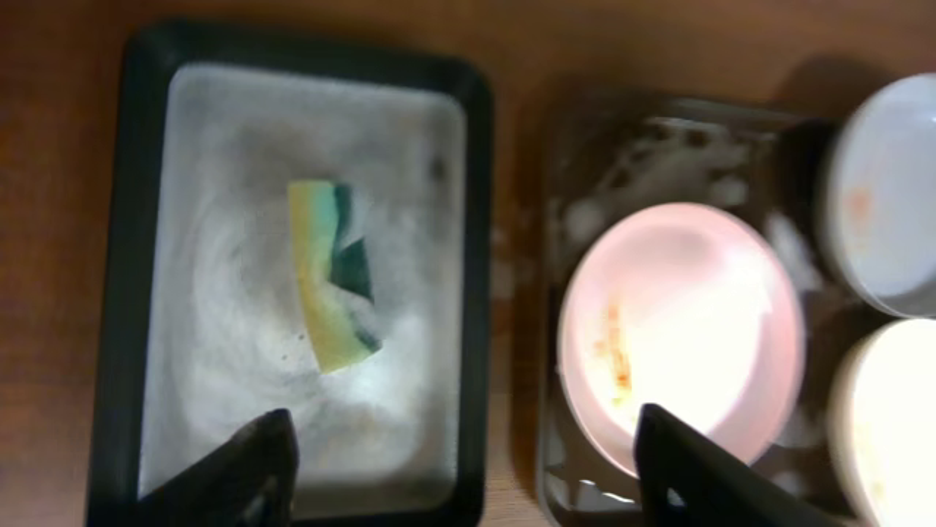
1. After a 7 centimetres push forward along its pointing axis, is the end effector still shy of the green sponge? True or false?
true
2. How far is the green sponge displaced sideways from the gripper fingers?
left 6.7 centimetres
